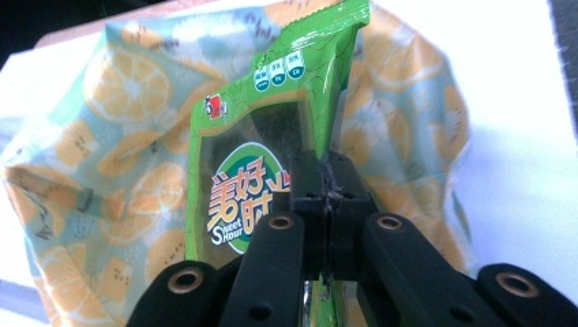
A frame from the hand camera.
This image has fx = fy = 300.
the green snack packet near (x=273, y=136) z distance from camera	13 cm.
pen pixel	Not in this picture.
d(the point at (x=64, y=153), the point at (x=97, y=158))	2 cm.
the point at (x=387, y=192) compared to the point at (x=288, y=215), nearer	The point at (x=288, y=215).
